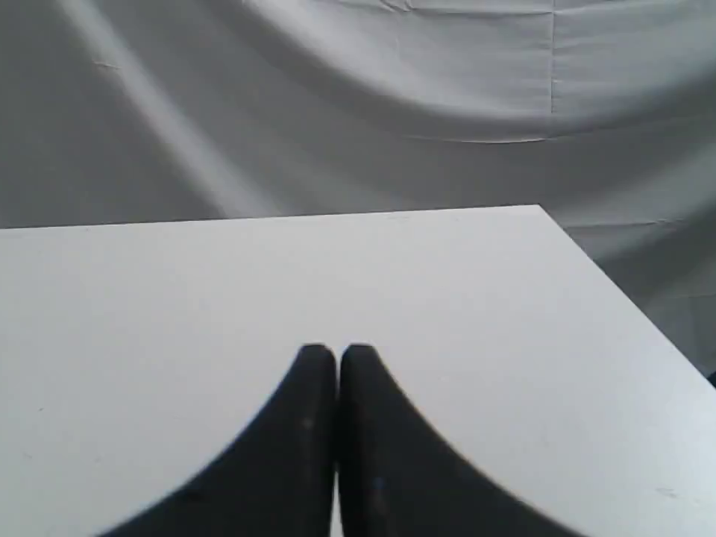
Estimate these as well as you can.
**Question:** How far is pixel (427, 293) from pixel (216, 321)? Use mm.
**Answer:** approx 176 mm

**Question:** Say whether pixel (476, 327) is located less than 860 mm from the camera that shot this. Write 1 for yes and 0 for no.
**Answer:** 1

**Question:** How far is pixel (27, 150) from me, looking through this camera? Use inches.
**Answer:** 36.0 in from the camera.

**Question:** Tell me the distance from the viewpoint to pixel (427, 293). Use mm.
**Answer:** It's roughly 562 mm from the lens.

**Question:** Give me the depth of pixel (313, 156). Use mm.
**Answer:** 975 mm.

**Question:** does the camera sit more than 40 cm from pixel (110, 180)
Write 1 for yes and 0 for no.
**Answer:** 1

